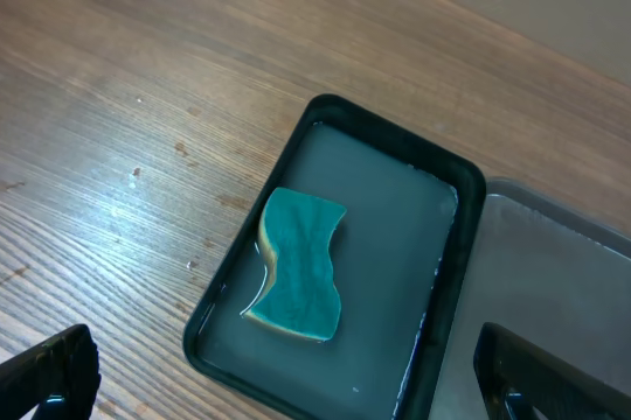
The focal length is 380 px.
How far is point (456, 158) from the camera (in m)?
0.36
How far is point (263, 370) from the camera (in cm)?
29.8
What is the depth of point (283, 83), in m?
0.41
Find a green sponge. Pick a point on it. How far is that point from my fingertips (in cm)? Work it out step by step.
Where the fingertips would meet: pixel (282, 344), depth ≈ 9.5 cm
Green sponge: pixel (298, 265), depth ≈ 30.4 cm
Forward = object depth - fingertip depth = 30.4 - 9.5 = 20.9 cm
Right of the fingertips ≈ 1.0 cm
Down from the fingertips ≈ 1.0 cm
Straight-line distance = √(forward² + right² + down²) = √(20.9² + 1.0² + 1.0²) = 20.9 cm
